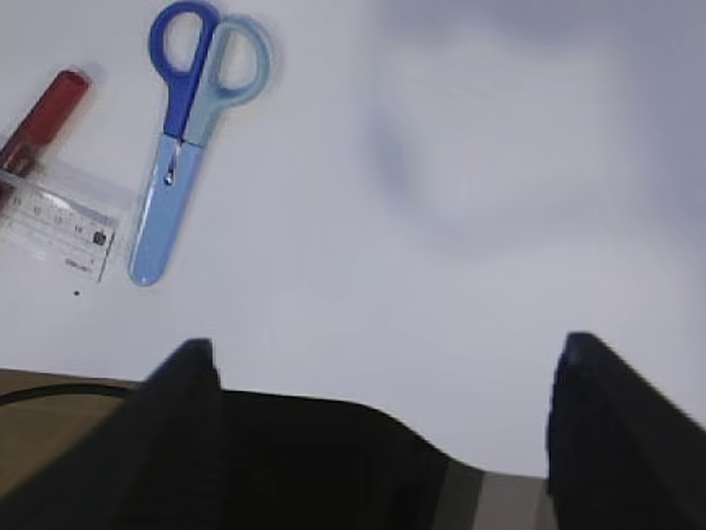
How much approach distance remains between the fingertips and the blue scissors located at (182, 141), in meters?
Something like 0.207 meters.
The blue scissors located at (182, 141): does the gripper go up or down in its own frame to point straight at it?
Move down.
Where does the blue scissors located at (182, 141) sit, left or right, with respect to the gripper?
Going by the photo, left.
